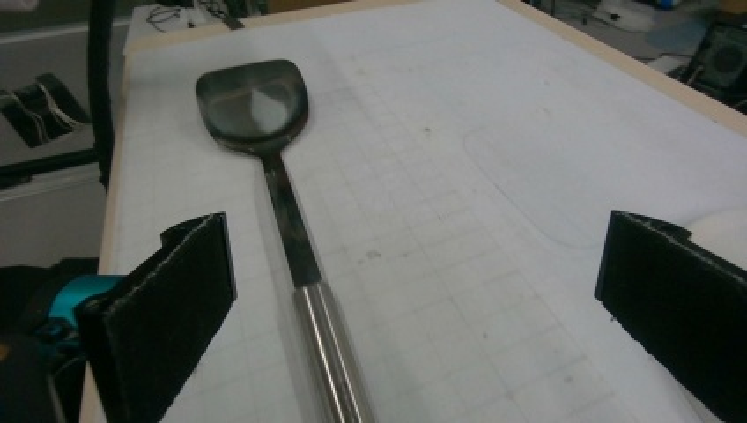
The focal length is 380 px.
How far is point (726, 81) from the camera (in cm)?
123.8
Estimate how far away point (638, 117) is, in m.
0.350
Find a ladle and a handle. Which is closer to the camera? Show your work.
Ladle: pixel (252, 101), depth ≈ 33.4 cm
Handle: pixel (339, 379), depth ≈ 18.8 cm
Comparison: 18.8 < 33.4
Answer: handle
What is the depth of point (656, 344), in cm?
7.6
